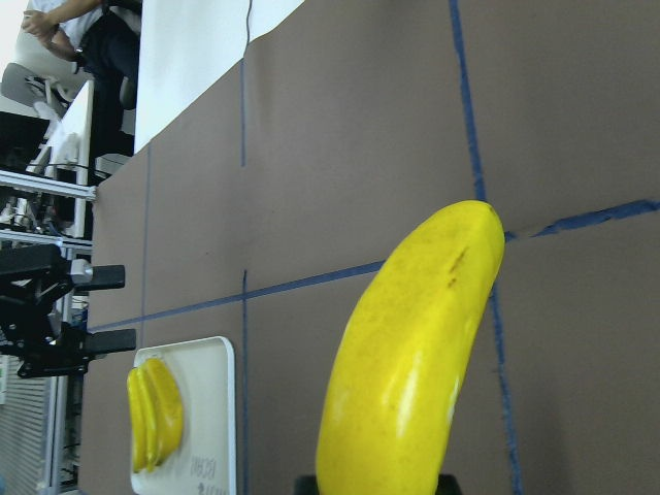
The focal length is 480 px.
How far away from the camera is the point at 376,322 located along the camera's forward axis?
14.6 centimetres

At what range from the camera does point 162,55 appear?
1.39 meters

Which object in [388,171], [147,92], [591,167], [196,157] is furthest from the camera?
[147,92]

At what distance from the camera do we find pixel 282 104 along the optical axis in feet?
2.28

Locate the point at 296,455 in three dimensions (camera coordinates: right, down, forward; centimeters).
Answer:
(-4.2, 25.4, 57.9)

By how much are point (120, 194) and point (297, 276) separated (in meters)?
0.78

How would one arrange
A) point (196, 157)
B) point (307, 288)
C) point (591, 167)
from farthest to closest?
point (196, 157), point (307, 288), point (591, 167)

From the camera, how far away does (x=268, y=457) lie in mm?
619

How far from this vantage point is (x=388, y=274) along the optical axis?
0.16 meters

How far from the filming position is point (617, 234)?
343 millimetres

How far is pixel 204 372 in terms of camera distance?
76.8cm

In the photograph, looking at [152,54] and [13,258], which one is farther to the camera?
[152,54]

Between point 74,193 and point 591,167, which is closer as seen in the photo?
point 591,167

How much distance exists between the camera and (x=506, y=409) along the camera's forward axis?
0.39 m

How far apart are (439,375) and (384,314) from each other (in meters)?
0.03

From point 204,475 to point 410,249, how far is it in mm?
698

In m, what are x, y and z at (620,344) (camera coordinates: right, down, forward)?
(0.203, 0.069, 0.334)

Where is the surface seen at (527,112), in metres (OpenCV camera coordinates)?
(0.167, -0.113, 0.406)

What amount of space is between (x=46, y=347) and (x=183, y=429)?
418mm

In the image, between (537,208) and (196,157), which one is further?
(196,157)

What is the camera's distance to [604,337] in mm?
341

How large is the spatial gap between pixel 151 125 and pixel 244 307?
0.89m

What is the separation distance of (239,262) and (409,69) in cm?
38.1
